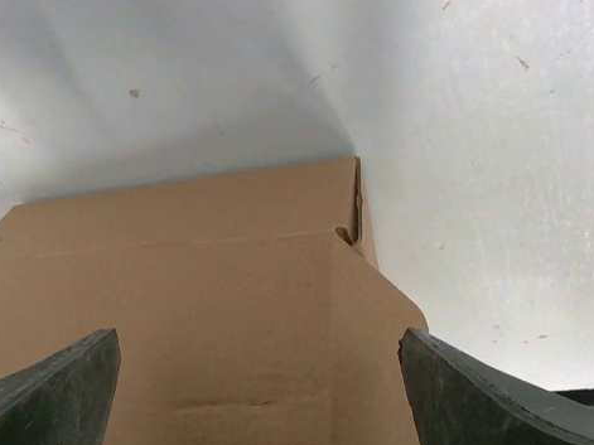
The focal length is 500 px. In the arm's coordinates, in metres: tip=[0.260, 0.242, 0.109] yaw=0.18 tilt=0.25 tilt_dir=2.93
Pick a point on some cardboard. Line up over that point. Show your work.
Cardboard: pixel (261, 425)
Going straight down, the gripper lands at: (262, 308)
Offset right in the image ≈ 0.007 m
Offset up in the image ≈ -0.009 m
Image right, in the arm's axes = (cos(yaw), sin(yaw)) = (cos(0.18), sin(0.18)) = (0.984, 0.179)
Image up, in the arm's axes = (-sin(yaw), cos(yaw)) = (-0.179, 0.984)
Move = offset right × image right + offset up × image up = 0.007 × (0.984, 0.179) + (-0.009) × (-0.179, 0.984) = (0.008, -0.008) m
Target = tip + move = (0.260, 0.242) + (0.008, -0.008) = (0.268, 0.234) m
Length of the move = √(0.008² + (-0.008)²) = 0.011 m
Lined up already (within 0.02 m)? 0.011 < 0.02, so yes
